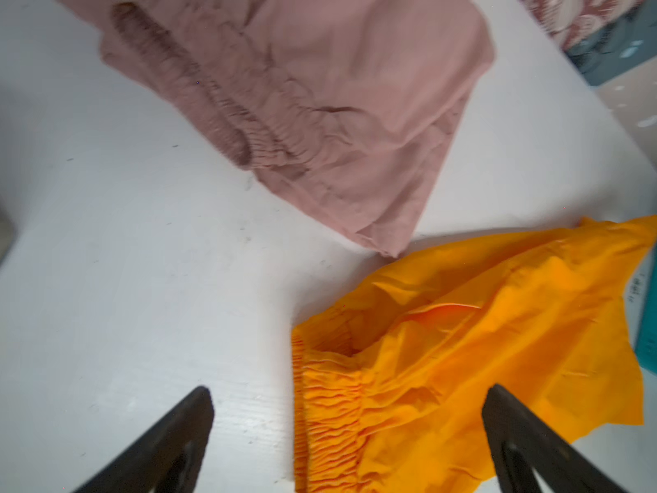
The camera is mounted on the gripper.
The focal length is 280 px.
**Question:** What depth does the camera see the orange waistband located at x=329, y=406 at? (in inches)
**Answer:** It's about 7.8 in away.

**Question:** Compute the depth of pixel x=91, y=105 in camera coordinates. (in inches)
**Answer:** Pixel x=91, y=105 sits about 8.0 in away.

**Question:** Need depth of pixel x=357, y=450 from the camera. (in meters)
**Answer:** Approximately 0.217 m.

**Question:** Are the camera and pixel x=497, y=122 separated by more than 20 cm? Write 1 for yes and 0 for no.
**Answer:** 1

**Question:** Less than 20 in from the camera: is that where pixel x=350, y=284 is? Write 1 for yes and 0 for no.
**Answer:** 1

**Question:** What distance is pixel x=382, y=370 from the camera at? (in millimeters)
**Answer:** I'd say 203 mm.

